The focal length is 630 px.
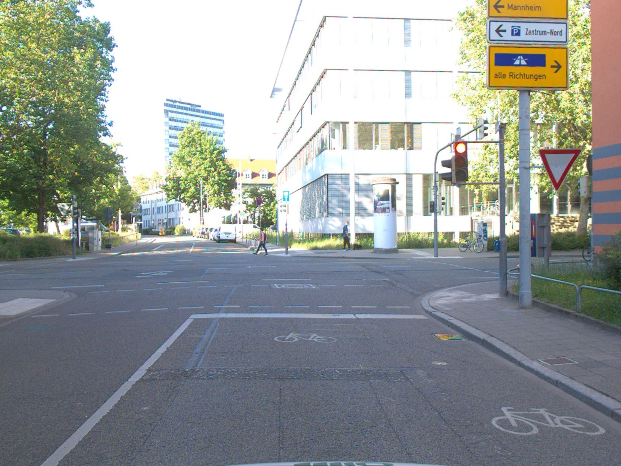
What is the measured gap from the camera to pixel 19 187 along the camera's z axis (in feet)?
138

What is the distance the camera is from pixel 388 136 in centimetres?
4776

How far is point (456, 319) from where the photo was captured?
10.7 m

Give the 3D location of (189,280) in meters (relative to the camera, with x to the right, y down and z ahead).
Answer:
(-3.59, 1.36, 18.70)

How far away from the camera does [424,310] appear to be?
12.3 m

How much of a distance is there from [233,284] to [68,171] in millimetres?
27845

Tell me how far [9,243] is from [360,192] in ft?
80.0

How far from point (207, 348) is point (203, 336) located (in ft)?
3.01

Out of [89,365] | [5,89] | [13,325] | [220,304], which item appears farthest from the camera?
[5,89]

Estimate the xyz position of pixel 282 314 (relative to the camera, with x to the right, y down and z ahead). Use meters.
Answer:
(-0.51, 1.41, 11.39)

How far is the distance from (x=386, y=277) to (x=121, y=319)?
31.8ft

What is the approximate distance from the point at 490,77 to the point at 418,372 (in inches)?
233

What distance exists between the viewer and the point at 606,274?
11652 mm

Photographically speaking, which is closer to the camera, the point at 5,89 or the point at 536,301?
the point at 536,301

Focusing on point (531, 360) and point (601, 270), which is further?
point (601, 270)

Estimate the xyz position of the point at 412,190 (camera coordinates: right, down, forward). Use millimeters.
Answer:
(7794, -3122, 47950)

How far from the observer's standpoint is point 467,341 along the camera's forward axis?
905 cm

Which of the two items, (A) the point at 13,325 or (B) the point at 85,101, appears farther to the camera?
(B) the point at 85,101

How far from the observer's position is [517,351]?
800 cm

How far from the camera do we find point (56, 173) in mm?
42341

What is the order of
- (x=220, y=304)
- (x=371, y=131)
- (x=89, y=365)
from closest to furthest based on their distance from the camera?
(x=89, y=365) → (x=220, y=304) → (x=371, y=131)

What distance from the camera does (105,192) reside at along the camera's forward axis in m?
52.1

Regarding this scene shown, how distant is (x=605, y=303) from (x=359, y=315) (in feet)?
13.4
